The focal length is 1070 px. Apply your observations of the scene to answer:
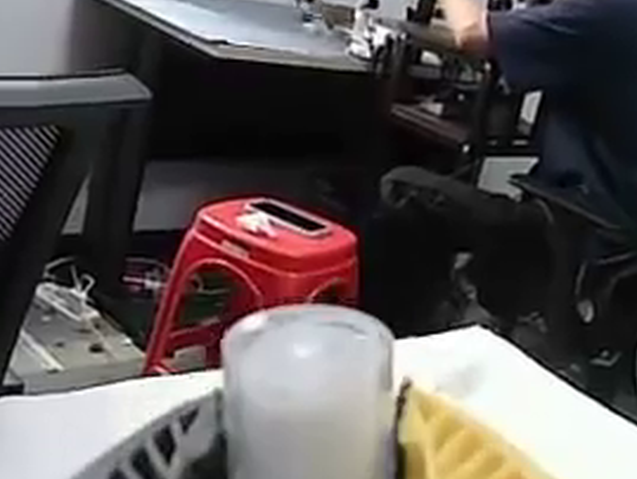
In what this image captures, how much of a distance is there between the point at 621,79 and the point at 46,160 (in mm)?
1400

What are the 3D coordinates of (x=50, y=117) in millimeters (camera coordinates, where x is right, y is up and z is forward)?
(-147, 67, 589)

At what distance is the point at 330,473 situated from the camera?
0.118 metres

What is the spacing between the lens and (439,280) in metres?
2.144

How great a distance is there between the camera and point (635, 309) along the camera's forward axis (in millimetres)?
1853

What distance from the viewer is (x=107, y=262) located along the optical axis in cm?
235.6

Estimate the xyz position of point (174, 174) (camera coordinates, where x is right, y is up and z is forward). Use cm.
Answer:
(-33.1, 15.0, 244.6)

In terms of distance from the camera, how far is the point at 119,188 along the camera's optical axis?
2.310 meters

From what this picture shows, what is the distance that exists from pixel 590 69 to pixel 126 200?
1020mm

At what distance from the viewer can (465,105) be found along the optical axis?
7.160 feet

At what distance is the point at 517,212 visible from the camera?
1.997 metres

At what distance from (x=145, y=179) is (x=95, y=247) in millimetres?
188

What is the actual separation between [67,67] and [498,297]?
3.537ft

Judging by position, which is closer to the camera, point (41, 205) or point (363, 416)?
point (363, 416)

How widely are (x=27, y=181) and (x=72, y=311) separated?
1661mm

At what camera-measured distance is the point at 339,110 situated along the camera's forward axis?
253.5 cm

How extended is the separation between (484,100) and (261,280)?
0.626 meters

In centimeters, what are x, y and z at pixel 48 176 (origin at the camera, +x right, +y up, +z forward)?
(-16.6, 3.9, 66.1)

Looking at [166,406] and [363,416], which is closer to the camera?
[363,416]

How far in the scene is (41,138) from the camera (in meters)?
0.629
